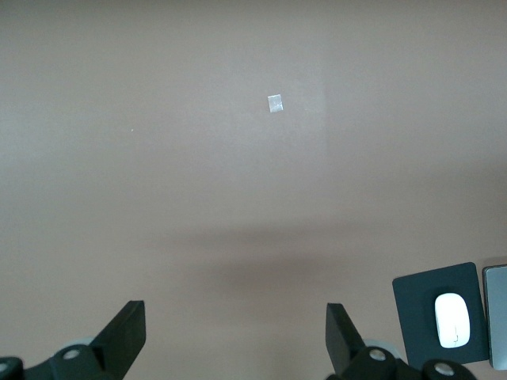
- the mouse est. width: 6 cm
- the mouse depth from viewpoint: 58 cm
- the mouse end-to-end length: 11 cm
